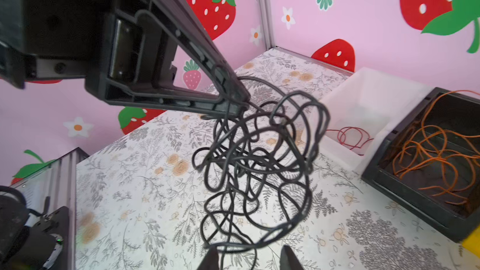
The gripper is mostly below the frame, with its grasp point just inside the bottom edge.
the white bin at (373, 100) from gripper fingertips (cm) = 42.8
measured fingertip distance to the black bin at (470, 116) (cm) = 39.2
